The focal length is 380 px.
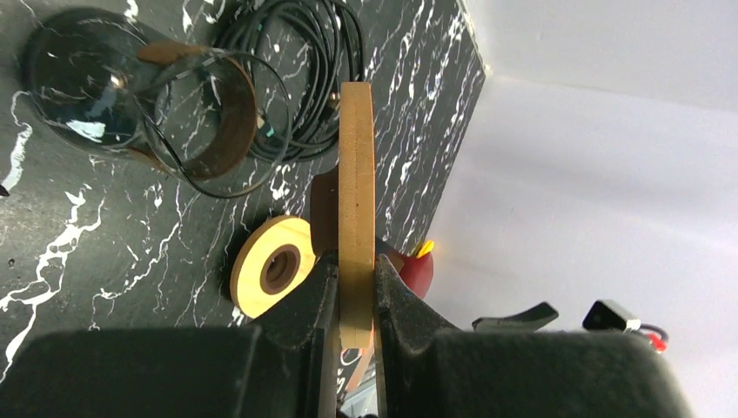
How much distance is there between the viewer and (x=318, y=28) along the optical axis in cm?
37.0

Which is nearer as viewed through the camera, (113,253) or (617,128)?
(113,253)

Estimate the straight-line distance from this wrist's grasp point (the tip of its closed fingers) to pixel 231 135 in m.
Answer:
0.130

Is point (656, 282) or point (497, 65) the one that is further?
point (497, 65)

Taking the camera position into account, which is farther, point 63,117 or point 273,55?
point 273,55

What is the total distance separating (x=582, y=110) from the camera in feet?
2.625

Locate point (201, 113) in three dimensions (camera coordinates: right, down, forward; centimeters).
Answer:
(-13.1, -8.0, 30.4)

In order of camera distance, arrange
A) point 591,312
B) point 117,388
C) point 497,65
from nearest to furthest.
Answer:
point 117,388, point 591,312, point 497,65

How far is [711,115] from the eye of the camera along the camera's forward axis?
70.1 cm

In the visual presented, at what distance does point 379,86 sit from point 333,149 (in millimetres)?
115

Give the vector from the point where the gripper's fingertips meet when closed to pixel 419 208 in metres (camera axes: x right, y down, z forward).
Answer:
(0.123, -0.026, 0.638)

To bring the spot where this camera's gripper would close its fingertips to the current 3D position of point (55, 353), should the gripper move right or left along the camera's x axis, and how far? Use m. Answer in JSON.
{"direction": "left", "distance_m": 0.024}

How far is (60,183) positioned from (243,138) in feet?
0.413

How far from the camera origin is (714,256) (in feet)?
2.202

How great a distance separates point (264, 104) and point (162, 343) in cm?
35.1

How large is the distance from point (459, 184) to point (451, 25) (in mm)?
372

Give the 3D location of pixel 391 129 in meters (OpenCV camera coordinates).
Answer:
(0.044, -0.128, 0.577)

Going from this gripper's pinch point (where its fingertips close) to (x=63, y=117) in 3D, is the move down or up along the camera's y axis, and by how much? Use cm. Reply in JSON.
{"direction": "up", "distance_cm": 7.6}

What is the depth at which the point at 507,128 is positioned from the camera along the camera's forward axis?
0.865 meters

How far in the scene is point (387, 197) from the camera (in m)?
0.642

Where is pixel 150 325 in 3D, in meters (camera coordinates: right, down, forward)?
(-0.188, 0.100, 0.331)

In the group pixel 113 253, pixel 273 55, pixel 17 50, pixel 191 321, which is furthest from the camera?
pixel 191 321

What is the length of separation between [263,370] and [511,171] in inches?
34.88

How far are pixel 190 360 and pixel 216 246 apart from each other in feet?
1.173

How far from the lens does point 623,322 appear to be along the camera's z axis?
39.2cm

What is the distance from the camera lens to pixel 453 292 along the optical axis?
2.851 ft

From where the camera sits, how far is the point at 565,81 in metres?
0.805
